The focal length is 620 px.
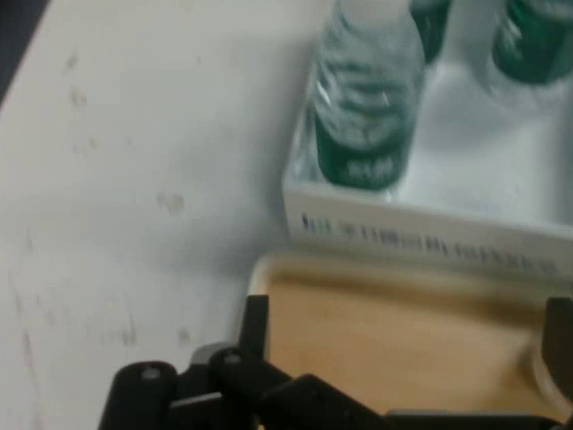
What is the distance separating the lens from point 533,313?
38.5cm

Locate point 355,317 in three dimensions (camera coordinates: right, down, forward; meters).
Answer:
(0.044, 0.065, 0.392)

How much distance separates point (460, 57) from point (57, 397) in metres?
0.373

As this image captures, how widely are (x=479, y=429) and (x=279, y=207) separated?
0.333 m

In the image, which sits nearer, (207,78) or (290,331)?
(290,331)

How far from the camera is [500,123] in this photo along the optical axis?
450mm

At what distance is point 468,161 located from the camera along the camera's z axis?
43.7 cm

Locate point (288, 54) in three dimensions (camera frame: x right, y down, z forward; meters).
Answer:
(0.001, -0.129, 0.497)

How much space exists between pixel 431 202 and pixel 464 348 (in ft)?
0.334

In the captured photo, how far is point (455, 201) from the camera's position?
424 millimetres

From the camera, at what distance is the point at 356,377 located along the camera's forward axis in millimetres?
376

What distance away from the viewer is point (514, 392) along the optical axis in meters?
0.365

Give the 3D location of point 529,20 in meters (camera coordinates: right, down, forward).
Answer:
(0.151, -0.121, 0.383)

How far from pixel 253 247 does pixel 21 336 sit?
158mm

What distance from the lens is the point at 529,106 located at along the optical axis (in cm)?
44.6

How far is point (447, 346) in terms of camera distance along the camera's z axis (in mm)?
380

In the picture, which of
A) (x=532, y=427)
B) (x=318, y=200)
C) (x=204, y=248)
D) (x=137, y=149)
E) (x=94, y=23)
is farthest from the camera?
(x=94, y=23)

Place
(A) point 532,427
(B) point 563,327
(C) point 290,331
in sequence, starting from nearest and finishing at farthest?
1. (A) point 532,427
2. (B) point 563,327
3. (C) point 290,331

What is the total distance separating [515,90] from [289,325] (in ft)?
0.752

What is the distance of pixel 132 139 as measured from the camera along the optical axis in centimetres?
47.0

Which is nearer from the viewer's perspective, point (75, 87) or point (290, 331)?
point (290, 331)

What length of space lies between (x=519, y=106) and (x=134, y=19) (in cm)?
31.9
